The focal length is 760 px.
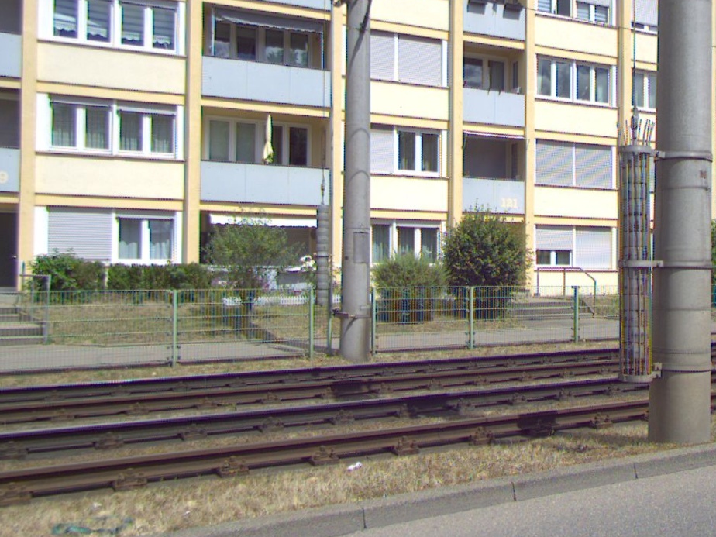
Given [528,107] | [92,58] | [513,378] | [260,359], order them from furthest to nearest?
1. [528,107]
2. [92,58]
3. [260,359]
4. [513,378]

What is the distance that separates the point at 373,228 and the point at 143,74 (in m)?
7.26

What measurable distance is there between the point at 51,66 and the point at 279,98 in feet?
18.0

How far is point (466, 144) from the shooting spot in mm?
23958

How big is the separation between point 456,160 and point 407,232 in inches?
99.2

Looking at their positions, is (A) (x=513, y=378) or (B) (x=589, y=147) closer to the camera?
(A) (x=513, y=378)

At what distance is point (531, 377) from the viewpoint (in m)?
10.5

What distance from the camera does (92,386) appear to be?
10.2 m

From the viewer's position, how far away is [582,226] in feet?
80.0

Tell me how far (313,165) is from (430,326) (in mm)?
8773

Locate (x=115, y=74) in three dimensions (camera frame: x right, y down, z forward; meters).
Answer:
(-5.96, -4.68, 19.97)

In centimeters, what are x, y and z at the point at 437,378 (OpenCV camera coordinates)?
(110, 143, 1036)

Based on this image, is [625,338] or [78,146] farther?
[78,146]

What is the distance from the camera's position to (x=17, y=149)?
19.1 metres

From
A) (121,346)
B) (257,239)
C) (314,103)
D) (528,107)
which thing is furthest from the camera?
(528,107)

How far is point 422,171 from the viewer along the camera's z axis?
2251cm

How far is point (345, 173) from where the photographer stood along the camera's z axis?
42.0ft

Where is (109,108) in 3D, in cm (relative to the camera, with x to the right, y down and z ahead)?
(-613, -386, 2003)

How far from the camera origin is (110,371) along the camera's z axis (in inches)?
443

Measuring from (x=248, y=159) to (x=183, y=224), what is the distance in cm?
236

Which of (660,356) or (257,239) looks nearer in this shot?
(660,356)

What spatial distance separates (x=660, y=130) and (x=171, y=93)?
16418 mm

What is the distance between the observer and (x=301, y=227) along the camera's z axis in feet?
73.4
